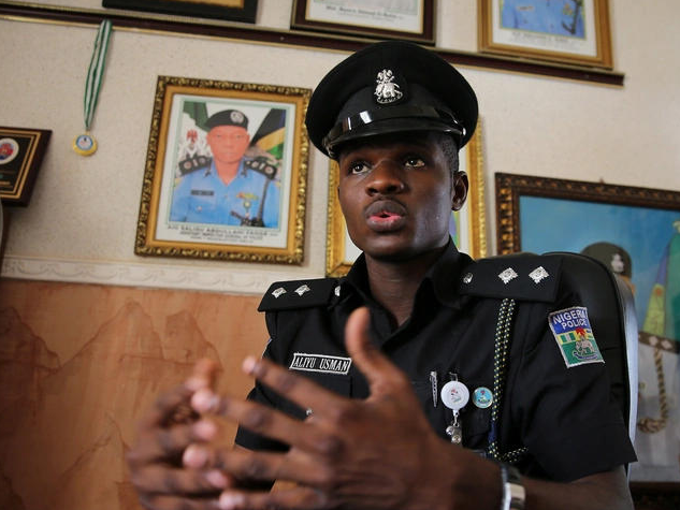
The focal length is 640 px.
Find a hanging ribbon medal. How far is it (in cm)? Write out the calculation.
Position in the image: (93, 89)
Endpoints: (83, 155), (105, 19)
Apparent span = √((105 - 83)² + (155 - 19)²) = 138 px
Actual span ≈ 36.6 cm
Depth = focal length × actual span / apparent span = 640 × 36.6 / 138 = 169.7 cm
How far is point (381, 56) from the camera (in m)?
1.095
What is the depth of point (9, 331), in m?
1.537
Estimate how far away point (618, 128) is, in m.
1.912
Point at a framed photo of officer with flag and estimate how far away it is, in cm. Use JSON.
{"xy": [663, 316], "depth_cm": 175.5}
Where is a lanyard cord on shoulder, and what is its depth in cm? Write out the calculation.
Position in the image: (500, 379)
Endpoints: (500, 459), (504, 300)
Apparent span = √((504 - 500)² + (459 - 300)²) = 159 px
Actual span ≈ 22.4 cm
Depth = focal length × actual span / apparent span = 640 × 22.4 / 159 = 90.2 cm
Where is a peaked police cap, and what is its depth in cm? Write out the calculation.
Position in the image: (390, 97)
Endpoints: (308, 105), (472, 90)
Apparent span = √((472 - 308)² + (105 - 90)²) = 165 px
Actual span ≈ 27.8 cm
Depth = focal length × actual span / apparent span = 640 × 27.8 / 165 = 107.8 cm
